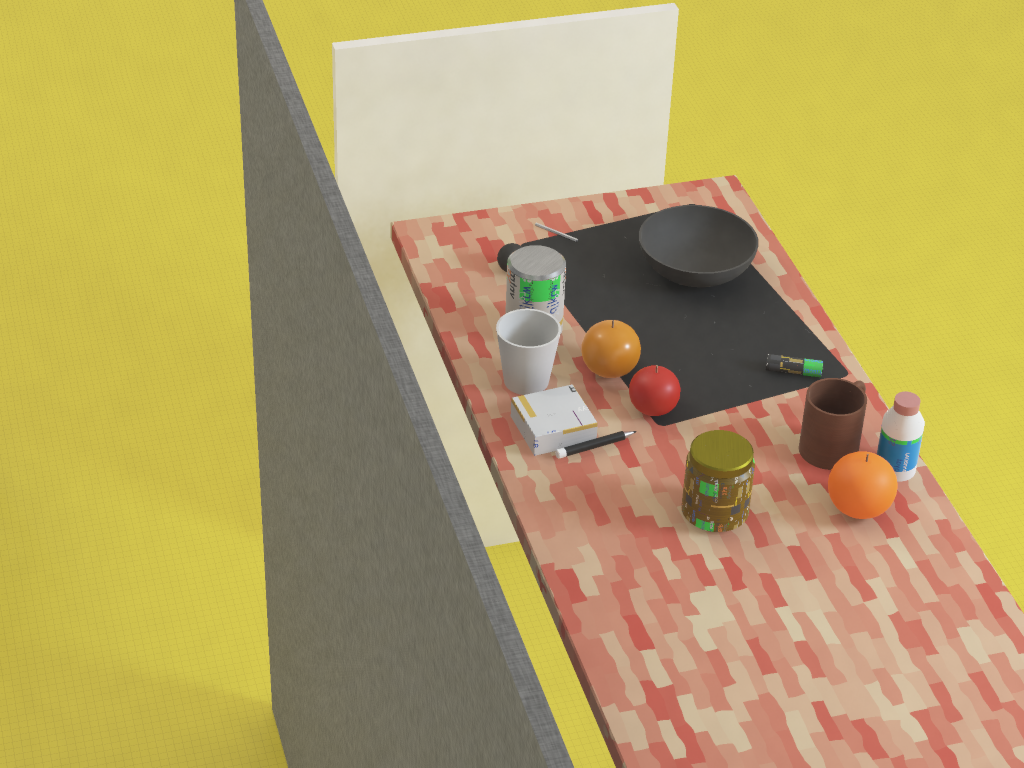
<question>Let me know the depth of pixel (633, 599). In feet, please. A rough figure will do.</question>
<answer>~8 ft</answer>
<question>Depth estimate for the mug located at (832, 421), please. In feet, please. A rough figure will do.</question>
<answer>~9 ft</answer>
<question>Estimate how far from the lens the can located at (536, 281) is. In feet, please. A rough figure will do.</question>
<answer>~9 ft</answer>
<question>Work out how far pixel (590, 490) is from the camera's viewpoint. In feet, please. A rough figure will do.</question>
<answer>~9 ft</answer>
